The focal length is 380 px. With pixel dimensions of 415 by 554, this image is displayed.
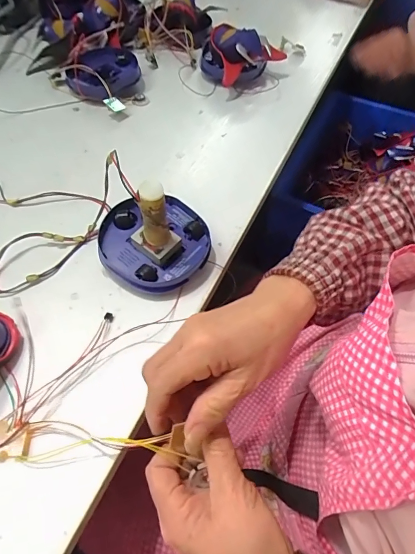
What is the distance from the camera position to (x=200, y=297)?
0.376 metres

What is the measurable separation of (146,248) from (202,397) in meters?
0.168

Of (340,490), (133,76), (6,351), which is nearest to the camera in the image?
(340,490)

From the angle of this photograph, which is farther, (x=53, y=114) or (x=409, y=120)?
(x=409, y=120)

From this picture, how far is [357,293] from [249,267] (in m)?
0.378

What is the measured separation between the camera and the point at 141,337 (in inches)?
13.65

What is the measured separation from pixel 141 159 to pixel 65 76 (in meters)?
0.195

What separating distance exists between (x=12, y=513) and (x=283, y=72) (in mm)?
692

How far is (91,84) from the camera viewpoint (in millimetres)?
539

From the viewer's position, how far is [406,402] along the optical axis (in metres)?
0.189

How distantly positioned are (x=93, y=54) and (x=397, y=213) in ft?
1.654

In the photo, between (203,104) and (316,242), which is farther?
(203,104)

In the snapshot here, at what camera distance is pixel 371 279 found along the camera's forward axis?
0.316 m

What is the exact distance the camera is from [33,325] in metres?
0.352

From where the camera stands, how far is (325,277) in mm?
282

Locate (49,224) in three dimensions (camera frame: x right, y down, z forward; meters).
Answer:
(-0.172, -0.057, 0.410)

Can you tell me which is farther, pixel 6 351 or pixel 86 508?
pixel 6 351

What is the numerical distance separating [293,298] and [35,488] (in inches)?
9.20

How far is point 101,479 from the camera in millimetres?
280

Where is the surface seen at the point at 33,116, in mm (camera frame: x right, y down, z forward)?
(-241, -223, 523)

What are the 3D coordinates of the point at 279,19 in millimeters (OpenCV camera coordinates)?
(165, -590, 865)

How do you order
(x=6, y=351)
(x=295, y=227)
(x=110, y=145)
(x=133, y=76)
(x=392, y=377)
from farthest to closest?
(x=295, y=227) → (x=133, y=76) → (x=110, y=145) → (x=6, y=351) → (x=392, y=377)

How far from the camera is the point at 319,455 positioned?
0.335m
